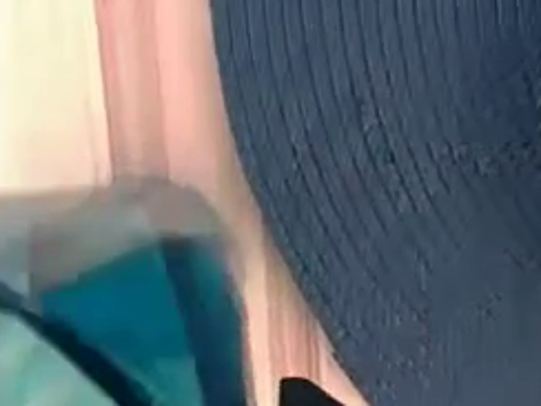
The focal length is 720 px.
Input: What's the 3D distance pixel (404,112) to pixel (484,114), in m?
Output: 0.021 metres.
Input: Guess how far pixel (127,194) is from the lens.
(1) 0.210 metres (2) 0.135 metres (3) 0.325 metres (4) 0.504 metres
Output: 1
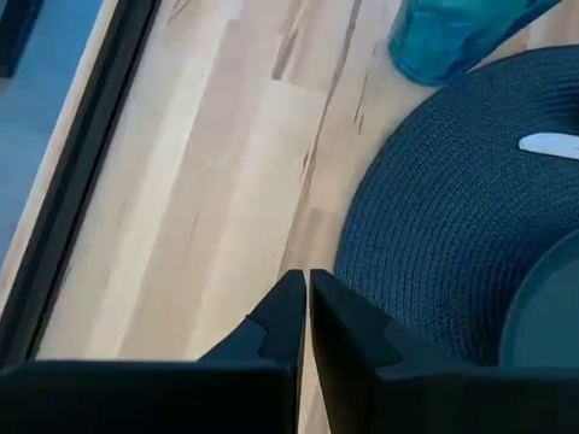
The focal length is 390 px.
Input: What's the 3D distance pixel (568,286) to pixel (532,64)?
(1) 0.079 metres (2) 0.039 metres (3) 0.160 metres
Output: 3
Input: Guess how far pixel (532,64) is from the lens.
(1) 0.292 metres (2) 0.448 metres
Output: 1
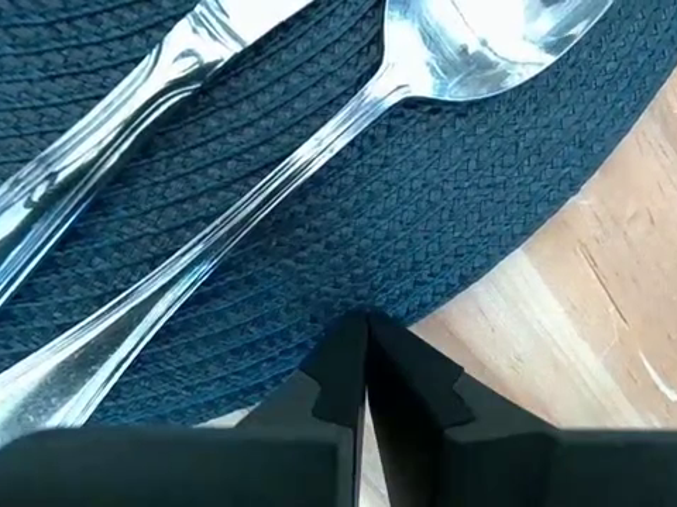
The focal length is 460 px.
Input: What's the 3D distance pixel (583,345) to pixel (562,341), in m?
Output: 0.007 metres.
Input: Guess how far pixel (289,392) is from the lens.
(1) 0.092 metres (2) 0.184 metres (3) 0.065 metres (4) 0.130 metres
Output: 3
